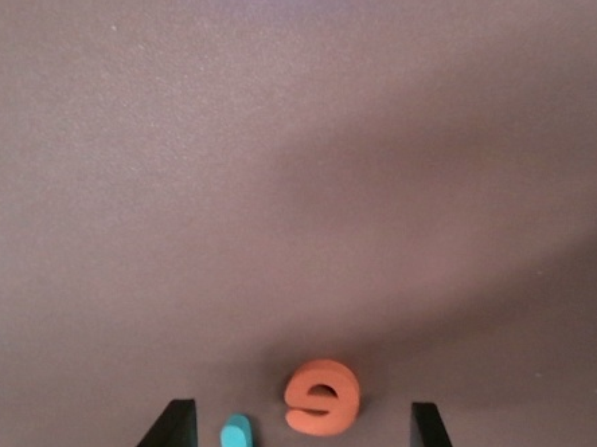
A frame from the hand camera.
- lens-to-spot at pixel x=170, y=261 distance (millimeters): 182
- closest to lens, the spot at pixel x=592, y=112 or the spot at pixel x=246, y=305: spot at pixel x=592, y=112
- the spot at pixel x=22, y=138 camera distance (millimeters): 181
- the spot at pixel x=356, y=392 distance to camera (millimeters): 173
